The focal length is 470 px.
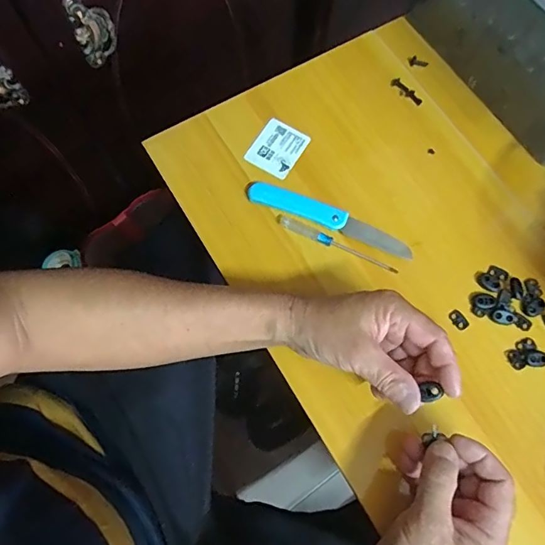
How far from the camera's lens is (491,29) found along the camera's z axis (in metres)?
0.468

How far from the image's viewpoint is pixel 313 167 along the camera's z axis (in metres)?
0.484

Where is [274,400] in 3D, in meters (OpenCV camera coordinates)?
(0.004, 0.242, 0.876)

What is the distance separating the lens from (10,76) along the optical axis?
48.4cm

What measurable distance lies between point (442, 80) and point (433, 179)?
0.431ft

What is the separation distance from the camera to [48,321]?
340 mm

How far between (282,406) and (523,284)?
53.8cm

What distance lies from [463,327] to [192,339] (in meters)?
0.249

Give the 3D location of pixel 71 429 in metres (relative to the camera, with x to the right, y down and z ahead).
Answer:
(-0.193, 0.150, 0.446)

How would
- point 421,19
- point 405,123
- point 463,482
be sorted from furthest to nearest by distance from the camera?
point 421,19 → point 405,123 → point 463,482

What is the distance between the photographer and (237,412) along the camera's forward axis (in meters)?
0.875

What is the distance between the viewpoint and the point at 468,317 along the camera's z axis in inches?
17.12

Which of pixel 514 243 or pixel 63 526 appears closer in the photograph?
pixel 63 526

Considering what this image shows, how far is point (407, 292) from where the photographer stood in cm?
44.1

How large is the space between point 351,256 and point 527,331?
0.581 ft

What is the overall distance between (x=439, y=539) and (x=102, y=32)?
561mm

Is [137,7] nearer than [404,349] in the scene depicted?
No

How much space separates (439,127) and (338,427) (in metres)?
0.333

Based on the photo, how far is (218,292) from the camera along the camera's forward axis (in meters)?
0.381

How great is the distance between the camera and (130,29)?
0.591 metres

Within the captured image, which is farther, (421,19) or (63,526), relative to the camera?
(421,19)

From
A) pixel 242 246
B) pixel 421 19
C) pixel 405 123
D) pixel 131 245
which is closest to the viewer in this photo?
pixel 242 246

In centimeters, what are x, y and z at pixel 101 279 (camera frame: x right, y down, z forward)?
(-13.6, 0.6, 37.0)
